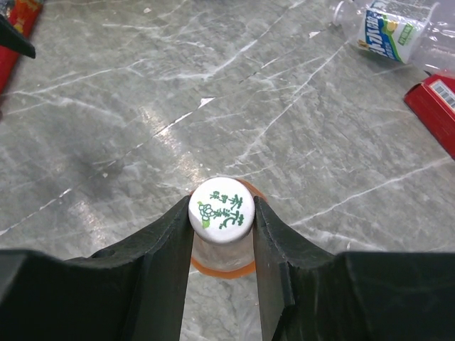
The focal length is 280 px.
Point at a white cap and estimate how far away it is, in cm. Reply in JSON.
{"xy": [222, 204], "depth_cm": 12.2}
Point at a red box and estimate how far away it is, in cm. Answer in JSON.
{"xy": [430, 99], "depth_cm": 35.5}
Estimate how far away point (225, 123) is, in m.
0.376
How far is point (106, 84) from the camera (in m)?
0.384
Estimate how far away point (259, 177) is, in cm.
35.8
